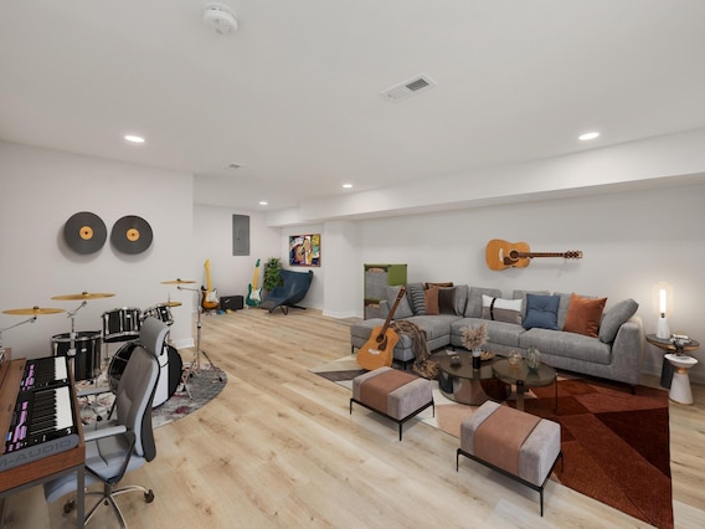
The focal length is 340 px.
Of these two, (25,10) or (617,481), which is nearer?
(25,10)

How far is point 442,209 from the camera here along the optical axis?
5.73 metres

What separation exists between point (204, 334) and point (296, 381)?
2.99 meters

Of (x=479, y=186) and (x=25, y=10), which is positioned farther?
(x=479, y=186)

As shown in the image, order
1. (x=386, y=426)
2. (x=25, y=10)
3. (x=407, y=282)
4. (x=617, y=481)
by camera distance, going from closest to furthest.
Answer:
(x=25, y=10)
(x=617, y=481)
(x=386, y=426)
(x=407, y=282)

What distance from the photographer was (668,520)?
1.78 metres

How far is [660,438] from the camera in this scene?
8.41 ft

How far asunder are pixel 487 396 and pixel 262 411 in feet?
7.04

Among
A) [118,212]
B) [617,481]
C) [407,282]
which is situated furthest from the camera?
[407,282]

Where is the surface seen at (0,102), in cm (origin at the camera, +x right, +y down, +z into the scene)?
(-286, -132, 280)

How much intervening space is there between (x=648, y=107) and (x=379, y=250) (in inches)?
195

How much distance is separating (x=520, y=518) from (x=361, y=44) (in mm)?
2812

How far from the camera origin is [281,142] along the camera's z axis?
3671 millimetres

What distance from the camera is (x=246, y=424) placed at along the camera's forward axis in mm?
2899

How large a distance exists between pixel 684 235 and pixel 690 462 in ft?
8.94

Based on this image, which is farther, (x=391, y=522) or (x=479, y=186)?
(x=479, y=186)

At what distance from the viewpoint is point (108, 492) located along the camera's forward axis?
5.84 ft

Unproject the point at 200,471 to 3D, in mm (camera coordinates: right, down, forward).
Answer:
(-1024, 1394, 2299)

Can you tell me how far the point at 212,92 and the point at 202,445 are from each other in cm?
268

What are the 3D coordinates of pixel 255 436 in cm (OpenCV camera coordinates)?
(-77, 137, 271)

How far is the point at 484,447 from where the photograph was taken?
208 cm

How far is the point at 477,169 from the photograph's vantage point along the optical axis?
184 inches

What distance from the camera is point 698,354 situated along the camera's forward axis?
371cm
